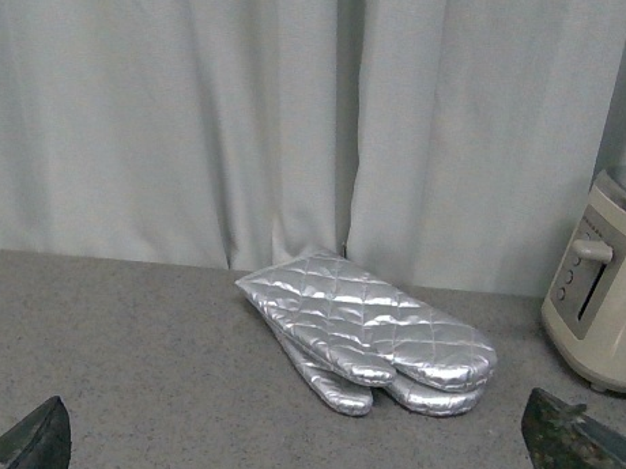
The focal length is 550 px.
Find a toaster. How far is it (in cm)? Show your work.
Position in the image: (610, 301)
Edges: (608, 170), (608, 389)
Span in pixels = 389 - 170 = 219 px
Physical span ≈ 21.2 cm
Distance = focal length · physical span / span in pixels = 550 · 21.2 / 219 = 53.2 cm
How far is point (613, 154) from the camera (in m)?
0.59
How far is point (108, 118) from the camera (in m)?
0.64
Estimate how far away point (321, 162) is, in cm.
62.3
